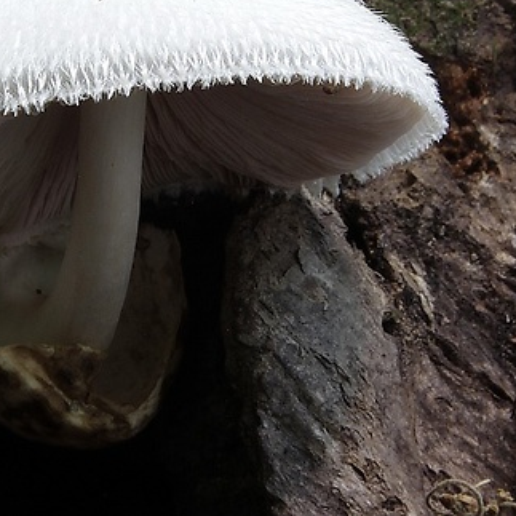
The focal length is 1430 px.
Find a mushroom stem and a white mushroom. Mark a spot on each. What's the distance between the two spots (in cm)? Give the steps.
Mushroom stem: pixel (101, 222), depth ≈ 27.9 cm
White mushroom: pixel (99, 133), depth ≈ 27.5 cm
Difference across the image ≈ 1.7 cm
Depth difference = 27.9 - 27.5 = 0.4 cm
Distance = sqrt(difference across the image^2 + depth difference^2) = sqrt(1.7^2 + 0.4^2) = 1.7 cm
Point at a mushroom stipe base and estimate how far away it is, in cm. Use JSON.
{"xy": [83, 371], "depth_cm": 28.3}
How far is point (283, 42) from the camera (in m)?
0.23
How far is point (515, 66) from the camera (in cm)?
32.4
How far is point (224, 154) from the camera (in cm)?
31.0
